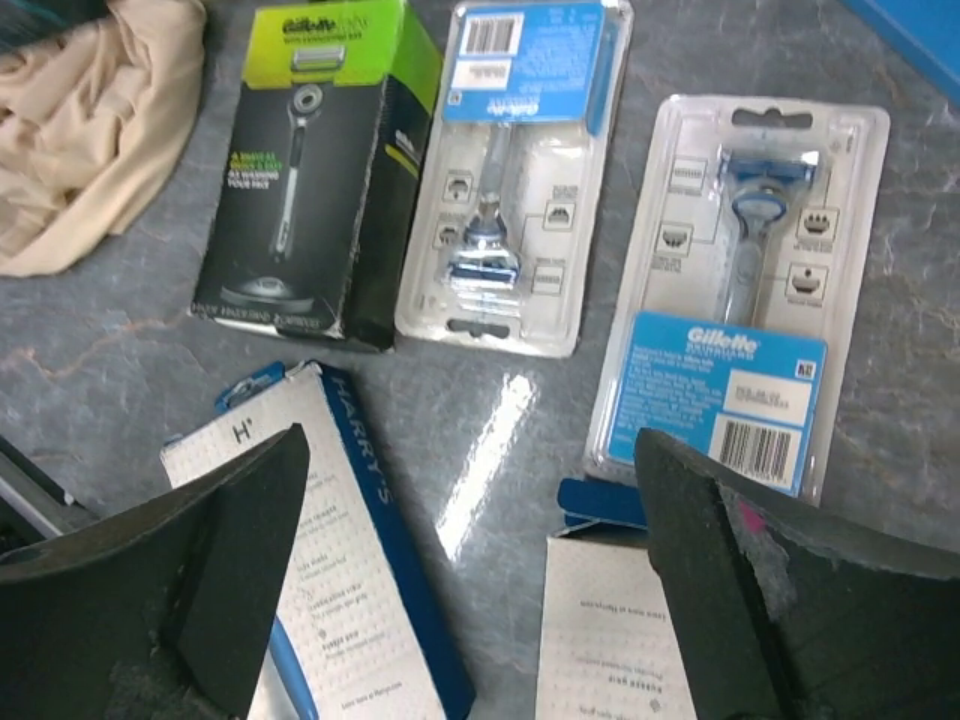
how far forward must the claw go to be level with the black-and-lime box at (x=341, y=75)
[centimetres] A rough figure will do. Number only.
23
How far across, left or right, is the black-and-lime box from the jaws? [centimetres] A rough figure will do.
left: 7
